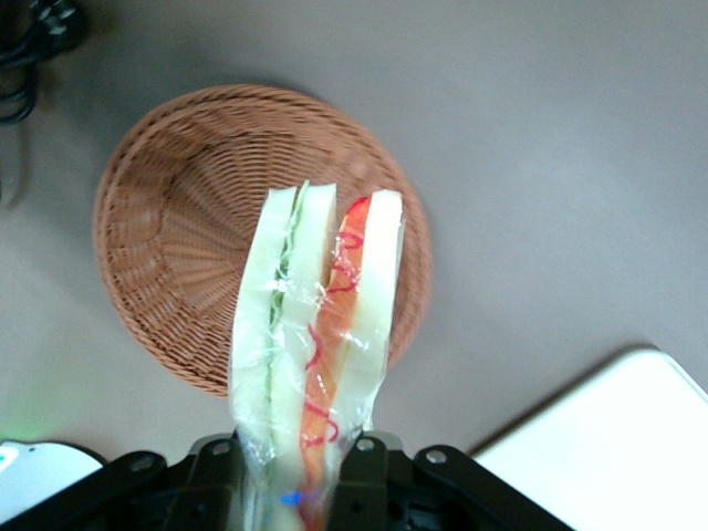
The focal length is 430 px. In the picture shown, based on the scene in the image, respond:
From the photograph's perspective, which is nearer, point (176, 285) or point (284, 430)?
point (284, 430)

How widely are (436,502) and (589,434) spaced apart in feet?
1.474

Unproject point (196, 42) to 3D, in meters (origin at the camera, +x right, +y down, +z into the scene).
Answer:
(-0.135, -0.192, 0.358)

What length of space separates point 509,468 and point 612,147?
35.8 cm

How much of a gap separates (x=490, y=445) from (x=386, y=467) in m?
0.428

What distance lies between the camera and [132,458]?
108mm

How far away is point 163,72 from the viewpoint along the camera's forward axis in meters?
0.368

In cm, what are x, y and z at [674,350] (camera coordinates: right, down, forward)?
(31.4, 7.8, 42.3)

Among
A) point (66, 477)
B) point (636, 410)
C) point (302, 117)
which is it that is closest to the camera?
point (302, 117)

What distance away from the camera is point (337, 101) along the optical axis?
0.365 metres

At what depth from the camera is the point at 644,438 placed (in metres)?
0.461

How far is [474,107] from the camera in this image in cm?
35.8

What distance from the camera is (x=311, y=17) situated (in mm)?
344

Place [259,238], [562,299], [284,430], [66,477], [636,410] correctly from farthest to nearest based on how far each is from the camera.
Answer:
1. [66,477]
2. [636,410]
3. [562,299]
4. [259,238]
5. [284,430]

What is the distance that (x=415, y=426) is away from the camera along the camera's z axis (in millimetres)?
486

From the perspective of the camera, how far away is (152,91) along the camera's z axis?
14.75 inches

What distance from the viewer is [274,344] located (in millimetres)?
133

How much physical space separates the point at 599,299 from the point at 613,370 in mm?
82

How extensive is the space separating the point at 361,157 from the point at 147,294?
9.75 inches

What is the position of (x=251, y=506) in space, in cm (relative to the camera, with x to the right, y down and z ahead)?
(-3.0, 6.7, 12.2)

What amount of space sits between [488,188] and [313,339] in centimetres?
29.5

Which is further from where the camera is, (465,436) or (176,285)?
(465,436)
